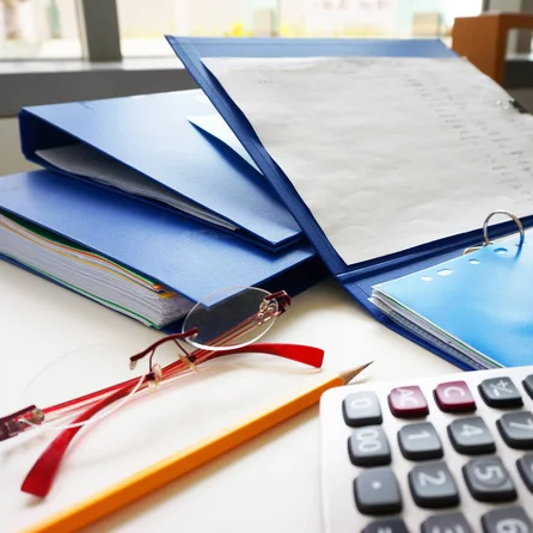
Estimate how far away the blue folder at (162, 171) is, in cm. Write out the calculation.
Edge pixels: (19, 125), (300, 229)
Actual span ≈ 23.7 cm
Span in the image = √((300 - 19)² + (229 - 125)²) = 300 px
Focal length ≈ 610 px
Depth = focal length × actual span / span in the image = 610 × 23.7 / 300 = 48.2 cm
